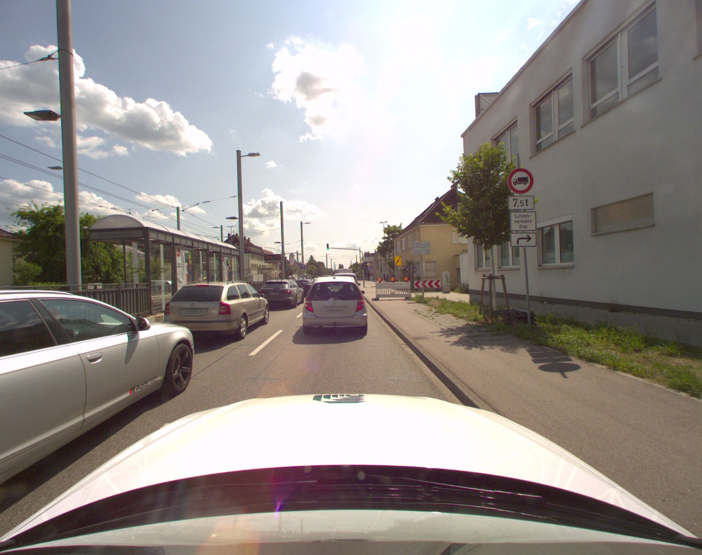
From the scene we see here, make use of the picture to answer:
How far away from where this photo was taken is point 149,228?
904 cm

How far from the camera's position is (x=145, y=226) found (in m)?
9.15

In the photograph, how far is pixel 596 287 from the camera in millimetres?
10590

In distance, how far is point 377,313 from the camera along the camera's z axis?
13.1m

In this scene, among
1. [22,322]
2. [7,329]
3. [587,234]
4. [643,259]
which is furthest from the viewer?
[587,234]

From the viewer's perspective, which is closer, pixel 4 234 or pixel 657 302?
pixel 657 302

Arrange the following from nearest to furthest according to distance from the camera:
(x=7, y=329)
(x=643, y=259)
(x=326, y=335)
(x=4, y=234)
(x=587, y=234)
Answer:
(x=7, y=329)
(x=326, y=335)
(x=643, y=259)
(x=587, y=234)
(x=4, y=234)

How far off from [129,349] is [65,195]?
231 inches

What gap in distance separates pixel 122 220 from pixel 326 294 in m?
6.49

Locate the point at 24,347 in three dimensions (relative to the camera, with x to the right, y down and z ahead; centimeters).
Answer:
(-264, 56, 238)

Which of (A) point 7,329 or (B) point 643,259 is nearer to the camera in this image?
(A) point 7,329

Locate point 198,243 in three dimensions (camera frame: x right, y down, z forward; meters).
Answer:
(-6.16, -1.36, 12.19)

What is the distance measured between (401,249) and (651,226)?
96.6 feet

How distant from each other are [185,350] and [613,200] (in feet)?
39.7

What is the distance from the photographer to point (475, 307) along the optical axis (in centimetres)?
1164

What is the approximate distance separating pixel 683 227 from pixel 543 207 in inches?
206

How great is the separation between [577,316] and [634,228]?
2949 millimetres

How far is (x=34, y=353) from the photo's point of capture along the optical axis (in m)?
2.22

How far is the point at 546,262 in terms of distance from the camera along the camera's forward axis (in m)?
13.2

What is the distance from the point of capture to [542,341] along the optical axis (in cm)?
608

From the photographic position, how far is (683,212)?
7991mm

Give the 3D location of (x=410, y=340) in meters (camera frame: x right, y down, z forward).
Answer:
(1.29, 1.37, 6.96)

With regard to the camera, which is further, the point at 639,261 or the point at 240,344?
the point at 639,261
